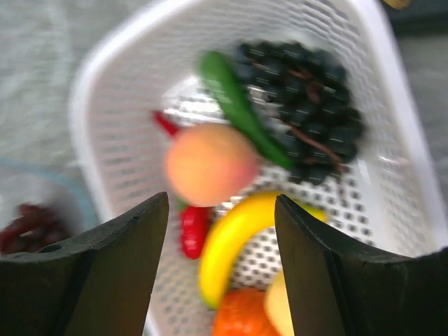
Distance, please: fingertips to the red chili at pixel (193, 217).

13.2 cm

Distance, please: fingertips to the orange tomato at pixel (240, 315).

16.4 cm

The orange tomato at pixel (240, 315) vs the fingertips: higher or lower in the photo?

lower

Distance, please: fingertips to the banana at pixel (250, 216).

10.5 cm

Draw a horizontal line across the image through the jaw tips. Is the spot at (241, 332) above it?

no

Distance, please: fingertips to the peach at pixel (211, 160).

6.2 cm

